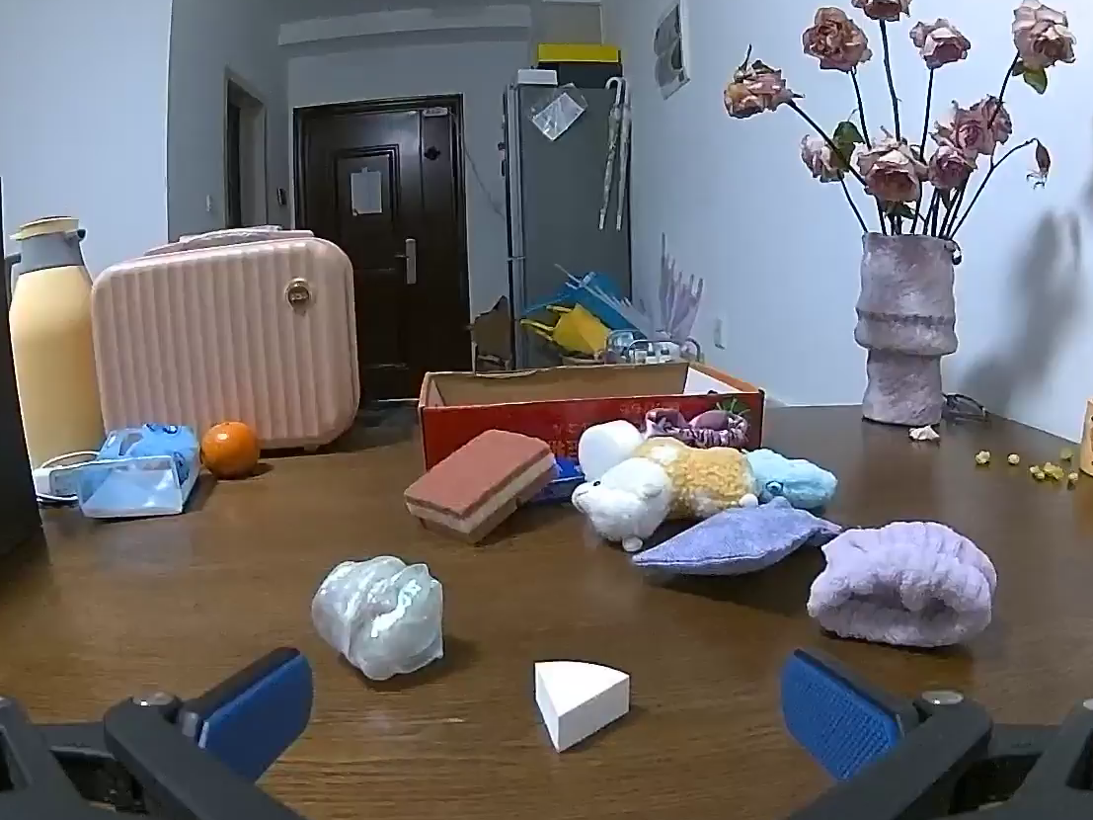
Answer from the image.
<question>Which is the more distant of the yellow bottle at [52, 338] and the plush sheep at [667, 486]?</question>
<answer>The yellow bottle.</answer>
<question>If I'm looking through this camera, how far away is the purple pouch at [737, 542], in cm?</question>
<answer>41.8 centimetres.</answer>
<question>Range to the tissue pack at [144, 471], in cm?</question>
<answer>58.9 centimetres.</answer>
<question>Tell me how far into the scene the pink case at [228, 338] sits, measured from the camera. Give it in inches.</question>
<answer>29.3 inches.</answer>
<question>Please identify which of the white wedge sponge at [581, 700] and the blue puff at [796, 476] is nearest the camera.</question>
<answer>The white wedge sponge.</answer>
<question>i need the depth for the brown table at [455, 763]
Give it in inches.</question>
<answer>11.5 inches.</answer>
